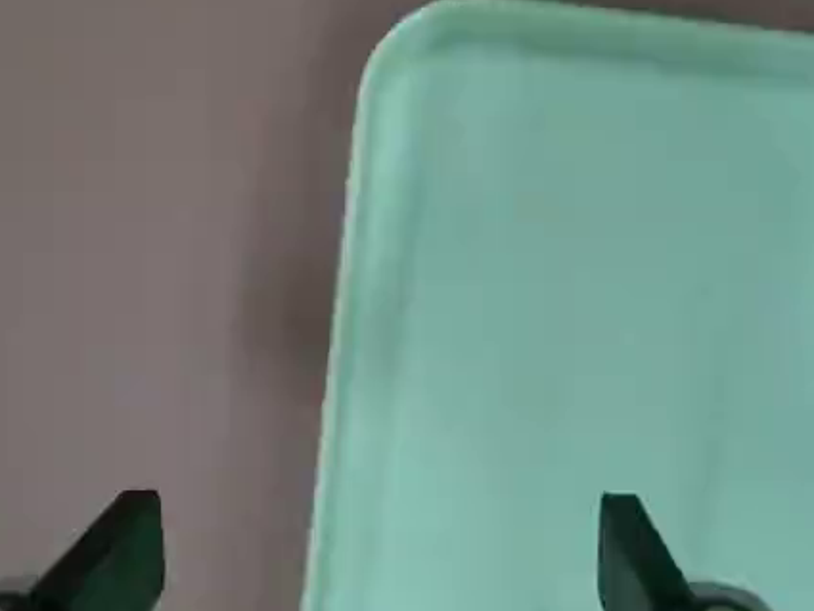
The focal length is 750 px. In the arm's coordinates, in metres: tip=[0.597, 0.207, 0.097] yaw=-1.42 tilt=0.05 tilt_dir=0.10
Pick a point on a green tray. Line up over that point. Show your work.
Green tray: pixel (696, 267)
Spot straight below the gripper: (403, 397)
Error right in the image ~ 0.096 m
Error up in the image ~ 0.043 m
Image right, in the arm's axes = (cos(yaw), sin(yaw)) = (cos(-1.42), sin(-1.42)) = (0.150, -0.989)
Image up, in the arm's axes = (-sin(yaw), cos(yaw)) = (0.989, 0.150)
Move = error right * image right + error up * image up = 0.096 * (0.150, -0.989) + 0.043 * (0.989, 0.150) = (0.057, -0.088) m
New position = tip + move = (0.597, 0.207) + (0.057, -0.088) = (0.654, 0.119) m
Distance to move = sqrt(0.057**2 + (-0.088)**2) = 0.105 m
Lined up before the move (within 0.02 m)? 0.105 >= 0.02, so no
